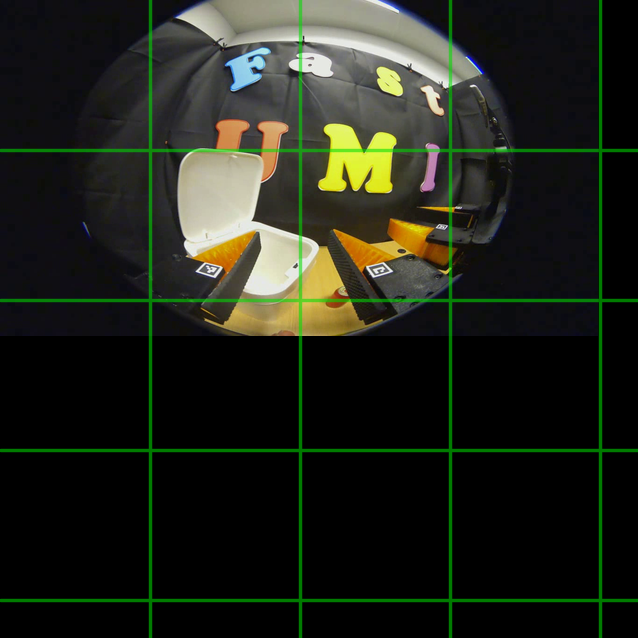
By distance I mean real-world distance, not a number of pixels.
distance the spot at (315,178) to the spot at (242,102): 20.1 in.
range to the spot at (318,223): 23.0 in.
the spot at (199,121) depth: 21.2 in.
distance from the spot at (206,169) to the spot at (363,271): 9.8 in.
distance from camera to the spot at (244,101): 23.1 in.
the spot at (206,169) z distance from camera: 8.2 in.
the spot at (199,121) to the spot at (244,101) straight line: 9.2 in.
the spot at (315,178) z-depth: 22.9 in.
